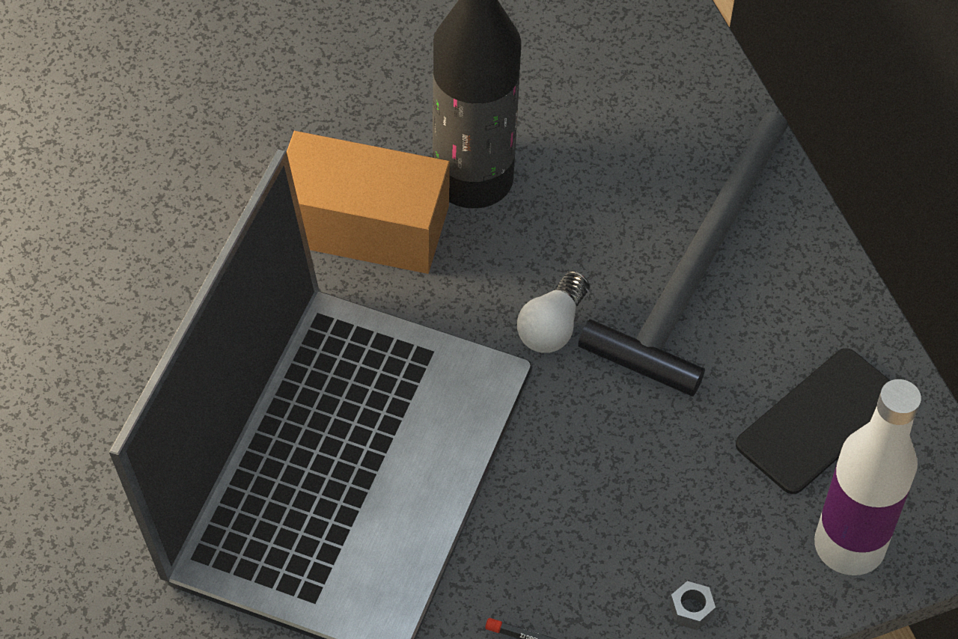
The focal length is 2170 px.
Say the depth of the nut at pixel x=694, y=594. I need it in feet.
5.8 ft.
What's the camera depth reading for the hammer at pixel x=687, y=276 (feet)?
6.3 ft.
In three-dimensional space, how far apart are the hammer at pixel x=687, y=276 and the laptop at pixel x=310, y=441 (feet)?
1.2 ft.
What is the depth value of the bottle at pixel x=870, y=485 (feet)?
5.5 ft.
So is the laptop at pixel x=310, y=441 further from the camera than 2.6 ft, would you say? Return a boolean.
True
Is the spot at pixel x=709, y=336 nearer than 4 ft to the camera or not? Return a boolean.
False
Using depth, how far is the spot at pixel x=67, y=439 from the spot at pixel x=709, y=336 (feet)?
1.9 ft.
